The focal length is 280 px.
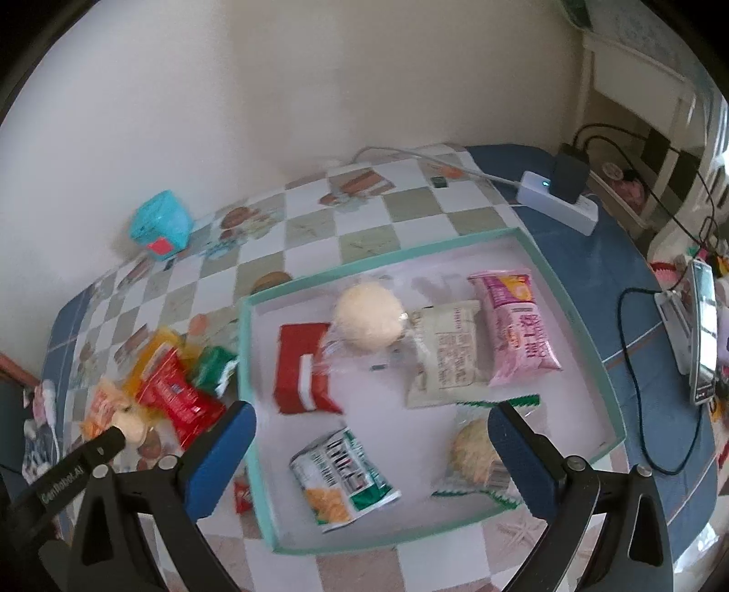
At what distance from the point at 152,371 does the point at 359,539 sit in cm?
24.7

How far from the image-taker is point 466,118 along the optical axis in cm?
34.9

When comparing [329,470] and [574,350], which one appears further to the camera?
[574,350]

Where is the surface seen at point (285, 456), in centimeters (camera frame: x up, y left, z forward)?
(-11.2, 6.9, 20.6)

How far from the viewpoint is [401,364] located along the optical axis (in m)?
0.212

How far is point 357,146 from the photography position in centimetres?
37.3

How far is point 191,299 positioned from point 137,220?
182 millimetres

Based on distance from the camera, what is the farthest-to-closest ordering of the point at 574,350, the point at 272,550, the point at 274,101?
the point at 274,101 → the point at 574,350 → the point at 272,550

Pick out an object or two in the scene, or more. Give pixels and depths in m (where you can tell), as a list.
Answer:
- beige packet (444,355): 0.209 m
- pink packet (517,333): 0.190 m
- wrapped cookie (474,451): 0.167 m
- teal-rimmed tray (610,410)
- red packet (300,369): 0.213 m
- round bun (369,314): 0.212 m

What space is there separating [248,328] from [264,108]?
1.005 feet

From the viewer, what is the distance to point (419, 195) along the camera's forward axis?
1.100ft

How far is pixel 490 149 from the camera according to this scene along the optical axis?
15.06 inches

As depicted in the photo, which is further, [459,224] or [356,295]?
[459,224]

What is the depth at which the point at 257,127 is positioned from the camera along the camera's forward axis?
12.10 inches

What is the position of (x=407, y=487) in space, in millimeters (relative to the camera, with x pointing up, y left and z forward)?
(-125, -28, 182)

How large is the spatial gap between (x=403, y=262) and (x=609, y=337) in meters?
0.232

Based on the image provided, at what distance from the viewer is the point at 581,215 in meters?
0.259

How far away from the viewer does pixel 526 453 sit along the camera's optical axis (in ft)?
0.231
